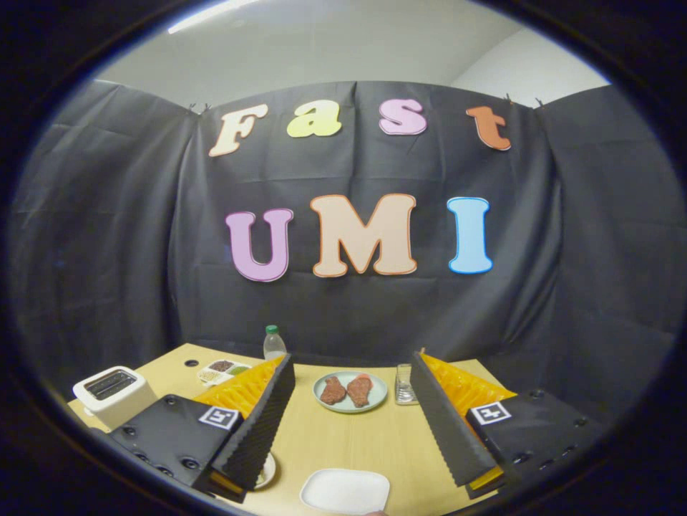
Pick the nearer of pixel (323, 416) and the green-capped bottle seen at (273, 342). pixel (323, 416)
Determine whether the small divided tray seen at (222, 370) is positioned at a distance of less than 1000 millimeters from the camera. yes
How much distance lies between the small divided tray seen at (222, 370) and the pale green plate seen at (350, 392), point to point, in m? ~0.390 meters
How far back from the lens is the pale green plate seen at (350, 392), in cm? ~52.3 centimeters
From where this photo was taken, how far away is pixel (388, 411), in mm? ~450 millimeters
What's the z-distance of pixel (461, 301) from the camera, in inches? ~29.2 inches
